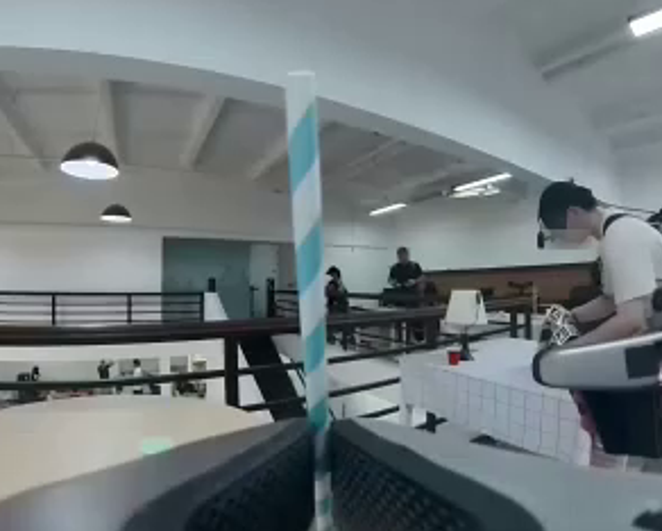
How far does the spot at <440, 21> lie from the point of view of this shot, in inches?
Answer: Around 93.1 inches
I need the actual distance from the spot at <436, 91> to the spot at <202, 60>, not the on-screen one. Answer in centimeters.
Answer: Around 163.3 centimeters
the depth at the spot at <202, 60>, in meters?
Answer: Around 1.389 meters
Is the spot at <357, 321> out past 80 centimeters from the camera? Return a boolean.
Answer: True
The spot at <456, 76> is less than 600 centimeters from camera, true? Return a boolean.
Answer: True
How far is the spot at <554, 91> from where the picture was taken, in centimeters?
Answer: Around 345.0 centimeters
